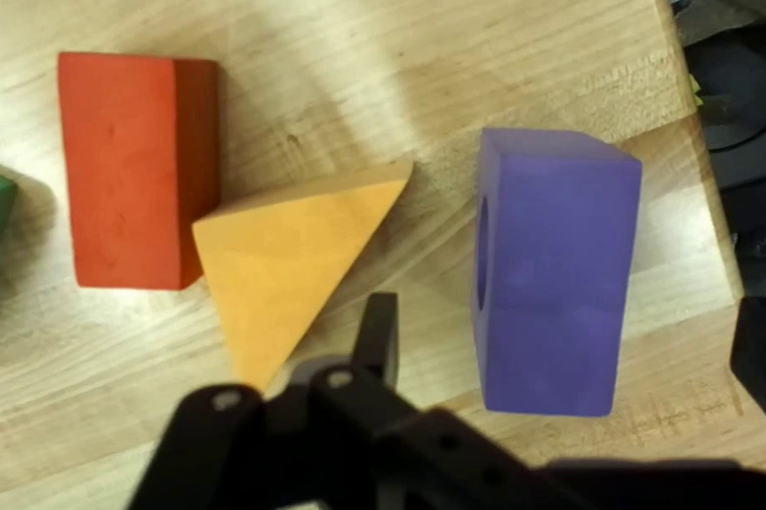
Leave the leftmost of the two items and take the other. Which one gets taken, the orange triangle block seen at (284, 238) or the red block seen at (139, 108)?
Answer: the orange triangle block
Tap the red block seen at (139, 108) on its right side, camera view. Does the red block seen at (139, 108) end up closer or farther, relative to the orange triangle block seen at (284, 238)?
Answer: farther
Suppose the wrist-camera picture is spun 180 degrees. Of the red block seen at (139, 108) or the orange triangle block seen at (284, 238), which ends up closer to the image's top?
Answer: the orange triangle block
